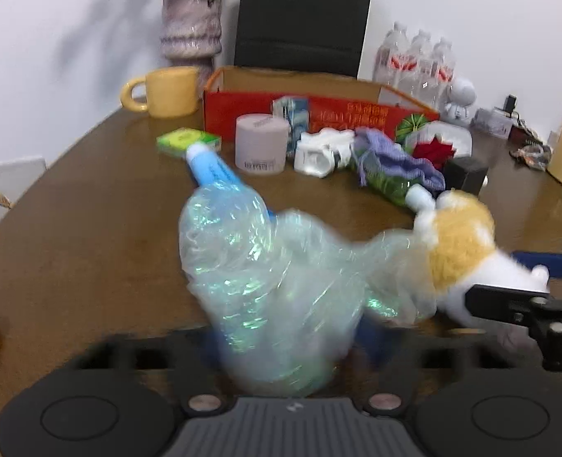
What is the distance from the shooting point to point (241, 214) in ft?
0.489

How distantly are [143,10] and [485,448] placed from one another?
0.800 metres

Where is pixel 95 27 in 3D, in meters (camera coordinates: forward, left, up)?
(0.514, 0.447, 0.476)

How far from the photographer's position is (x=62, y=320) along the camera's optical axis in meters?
0.147

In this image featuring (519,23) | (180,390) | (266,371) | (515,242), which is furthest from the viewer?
(519,23)

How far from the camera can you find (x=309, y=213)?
256 millimetres

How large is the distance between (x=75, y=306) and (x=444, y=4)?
2.947ft

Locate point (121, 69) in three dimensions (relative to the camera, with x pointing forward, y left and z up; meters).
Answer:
(0.590, 0.383, 0.378)

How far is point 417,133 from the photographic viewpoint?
35.1cm

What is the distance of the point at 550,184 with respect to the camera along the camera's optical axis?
1.478ft

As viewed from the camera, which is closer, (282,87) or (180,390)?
(180,390)

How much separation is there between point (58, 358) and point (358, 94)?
0.617m

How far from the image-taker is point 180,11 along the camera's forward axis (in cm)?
44.4

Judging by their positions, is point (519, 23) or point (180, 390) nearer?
point (180, 390)

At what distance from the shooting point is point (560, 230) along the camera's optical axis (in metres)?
0.291

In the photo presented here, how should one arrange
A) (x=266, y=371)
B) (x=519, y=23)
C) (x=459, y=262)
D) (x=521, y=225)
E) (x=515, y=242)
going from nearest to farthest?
(x=266, y=371)
(x=459, y=262)
(x=515, y=242)
(x=521, y=225)
(x=519, y=23)

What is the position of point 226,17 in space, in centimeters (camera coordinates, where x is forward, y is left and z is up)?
(55.4, 12.6, 46.3)

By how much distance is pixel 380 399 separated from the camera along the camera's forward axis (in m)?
0.058

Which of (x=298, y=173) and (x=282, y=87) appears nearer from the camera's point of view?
(x=298, y=173)

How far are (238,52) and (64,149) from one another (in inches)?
21.77

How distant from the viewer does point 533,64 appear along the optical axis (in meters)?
0.616

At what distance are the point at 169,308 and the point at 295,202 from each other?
147 millimetres

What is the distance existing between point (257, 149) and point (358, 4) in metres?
0.430
